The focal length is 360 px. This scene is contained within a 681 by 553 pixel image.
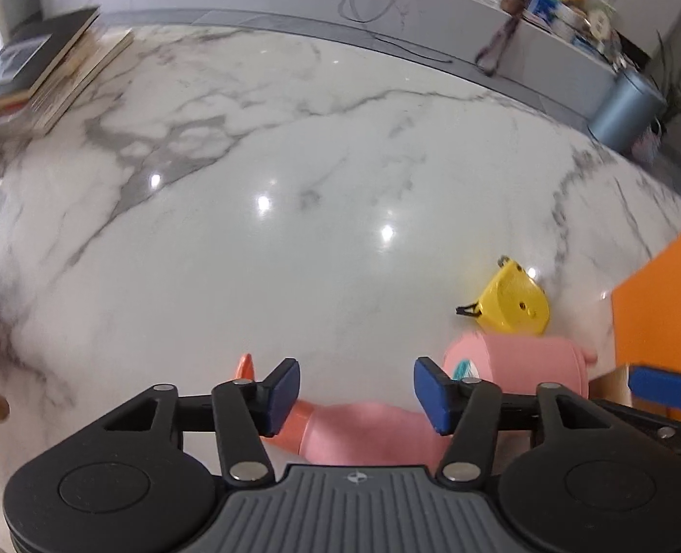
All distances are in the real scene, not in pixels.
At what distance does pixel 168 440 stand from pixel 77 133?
32.6 centimetres

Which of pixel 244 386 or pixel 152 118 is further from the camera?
pixel 152 118

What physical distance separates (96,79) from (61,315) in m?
0.293

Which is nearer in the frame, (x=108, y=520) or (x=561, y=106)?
(x=108, y=520)

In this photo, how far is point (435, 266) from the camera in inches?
9.56

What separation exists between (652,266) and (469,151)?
20.0 cm

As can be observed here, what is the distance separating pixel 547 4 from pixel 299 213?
180.3cm

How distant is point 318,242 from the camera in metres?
0.236

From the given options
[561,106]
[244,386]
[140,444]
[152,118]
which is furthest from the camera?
[561,106]

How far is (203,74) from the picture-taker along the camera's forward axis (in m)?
0.316

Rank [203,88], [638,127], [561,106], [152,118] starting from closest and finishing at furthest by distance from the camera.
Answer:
[152,118], [203,88], [638,127], [561,106]

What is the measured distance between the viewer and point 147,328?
0.187 metres

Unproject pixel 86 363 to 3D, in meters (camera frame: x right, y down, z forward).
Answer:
(-0.149, 0.050, 0.169)

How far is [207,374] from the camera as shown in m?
0.182

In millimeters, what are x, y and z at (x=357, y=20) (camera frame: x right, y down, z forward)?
(58, -1099, 1271)

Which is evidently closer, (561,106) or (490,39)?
(490,39)

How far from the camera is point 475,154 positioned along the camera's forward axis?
31.7cm

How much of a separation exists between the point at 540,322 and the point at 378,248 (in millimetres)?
120

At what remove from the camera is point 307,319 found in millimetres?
208

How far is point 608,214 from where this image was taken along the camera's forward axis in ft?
1.067

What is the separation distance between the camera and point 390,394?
0.636ft

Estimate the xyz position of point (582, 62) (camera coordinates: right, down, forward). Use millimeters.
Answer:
(1080, -980, 1151)

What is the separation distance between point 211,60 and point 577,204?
427 mm
